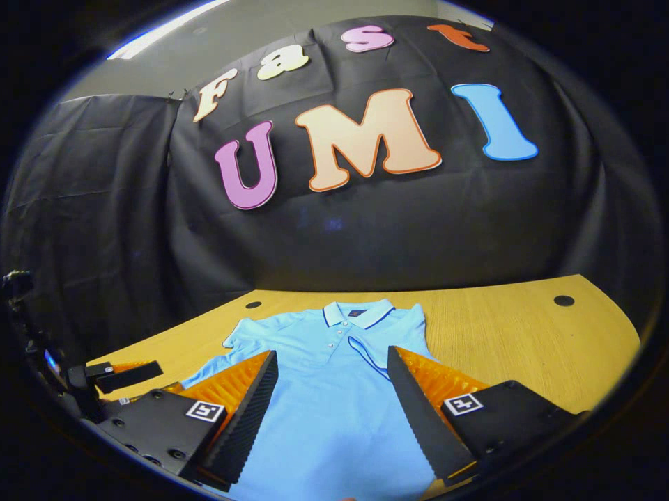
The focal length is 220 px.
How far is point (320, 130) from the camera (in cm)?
54.6
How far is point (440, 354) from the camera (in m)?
0.302
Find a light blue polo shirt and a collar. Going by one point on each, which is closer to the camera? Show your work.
Light blue polo shirt: at (354, 415), depth ≈ 21.8 cm
Collar: at (375, 308), depth ≈ 49.4 cm
Comparison: 21.8 < 49.4
Closer: light blue polo shirt
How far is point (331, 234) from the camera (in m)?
0.623
